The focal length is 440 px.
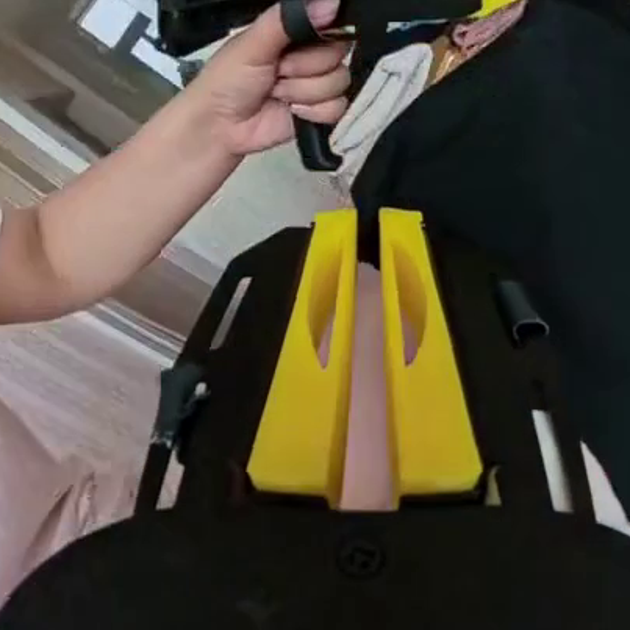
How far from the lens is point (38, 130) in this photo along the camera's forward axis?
1234 mm

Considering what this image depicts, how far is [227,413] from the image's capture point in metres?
0.07

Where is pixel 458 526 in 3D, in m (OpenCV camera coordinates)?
(0.017, 0.028, 0.053)

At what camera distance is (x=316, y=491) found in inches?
2.56

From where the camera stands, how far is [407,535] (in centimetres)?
5.3

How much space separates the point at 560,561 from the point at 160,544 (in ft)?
0.17

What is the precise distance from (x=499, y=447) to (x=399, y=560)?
1.00 inches

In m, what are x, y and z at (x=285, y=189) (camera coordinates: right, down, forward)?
(-0.106, -0.418, 1.441)

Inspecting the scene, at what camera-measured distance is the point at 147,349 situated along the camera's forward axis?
1.66 meters

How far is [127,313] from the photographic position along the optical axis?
172.7cm

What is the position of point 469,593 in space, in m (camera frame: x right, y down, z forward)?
(0.017, 0.035, 0.047)

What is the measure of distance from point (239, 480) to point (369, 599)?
0.03 m

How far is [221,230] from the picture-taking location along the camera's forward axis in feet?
4.95

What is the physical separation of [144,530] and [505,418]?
2.23 inches

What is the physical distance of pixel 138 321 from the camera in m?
1.73

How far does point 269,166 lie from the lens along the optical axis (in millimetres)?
1396
